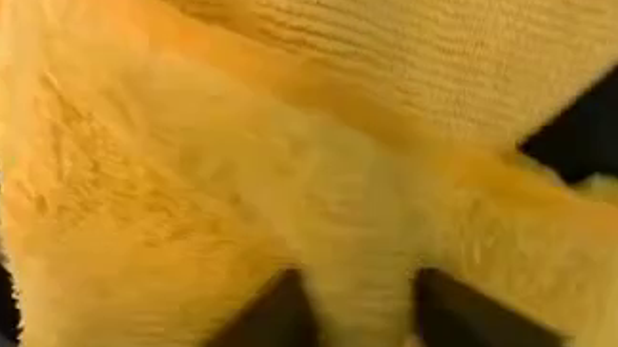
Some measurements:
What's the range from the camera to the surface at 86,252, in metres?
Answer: 0.10
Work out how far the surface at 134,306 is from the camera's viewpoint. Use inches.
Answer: 4
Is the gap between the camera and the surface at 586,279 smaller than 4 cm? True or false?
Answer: False
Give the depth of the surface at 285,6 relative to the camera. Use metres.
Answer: 0.09
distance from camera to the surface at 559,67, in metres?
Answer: 0.10
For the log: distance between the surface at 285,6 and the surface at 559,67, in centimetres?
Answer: 5
